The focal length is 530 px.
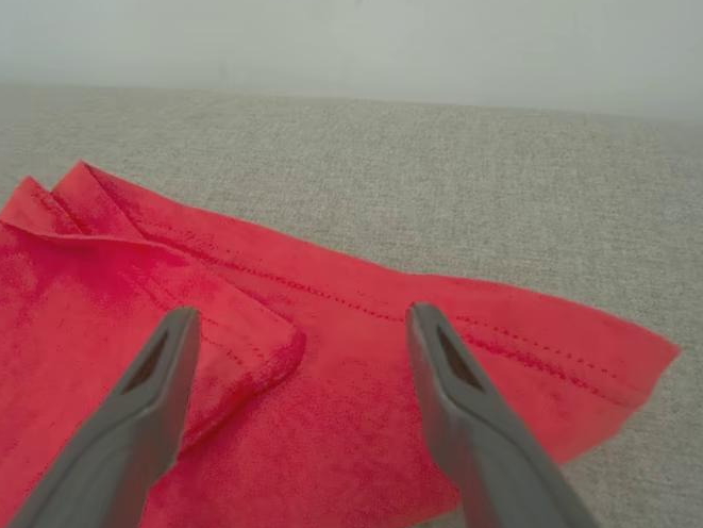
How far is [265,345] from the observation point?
0.500 ft

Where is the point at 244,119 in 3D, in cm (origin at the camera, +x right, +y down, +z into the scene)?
(-5.3, -7.2, 26.4)

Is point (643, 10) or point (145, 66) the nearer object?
point (643, 10)

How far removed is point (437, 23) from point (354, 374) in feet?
1.117

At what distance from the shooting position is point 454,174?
8.42 inches

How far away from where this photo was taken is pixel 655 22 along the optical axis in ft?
1.249

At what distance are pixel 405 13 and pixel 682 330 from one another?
0.333m

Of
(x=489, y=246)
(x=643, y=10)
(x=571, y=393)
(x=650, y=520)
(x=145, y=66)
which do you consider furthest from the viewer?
(x=145, y=66)

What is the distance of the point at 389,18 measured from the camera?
1.354 feet

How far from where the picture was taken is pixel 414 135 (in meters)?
0.238

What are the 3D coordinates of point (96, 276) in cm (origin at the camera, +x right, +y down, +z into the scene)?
(-8.9, 0.4, 17.7)

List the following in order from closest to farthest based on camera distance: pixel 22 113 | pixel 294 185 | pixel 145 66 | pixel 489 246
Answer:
pixel 489 246 → pixel 294 185 → pixel 22 113 → pixel 145 66

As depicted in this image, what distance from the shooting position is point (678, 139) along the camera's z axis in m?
0.219

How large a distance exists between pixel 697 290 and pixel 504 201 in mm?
68

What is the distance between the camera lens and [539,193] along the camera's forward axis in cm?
20.2

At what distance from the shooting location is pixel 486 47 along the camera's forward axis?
0.415 m

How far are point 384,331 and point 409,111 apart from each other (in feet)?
0.435

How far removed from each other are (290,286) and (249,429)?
55mm

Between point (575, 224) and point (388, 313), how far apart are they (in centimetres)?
7.6

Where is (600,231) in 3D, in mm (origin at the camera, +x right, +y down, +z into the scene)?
(85, -11, 185)

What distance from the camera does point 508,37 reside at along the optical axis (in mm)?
408

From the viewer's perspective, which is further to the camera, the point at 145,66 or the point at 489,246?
the point at 145,66
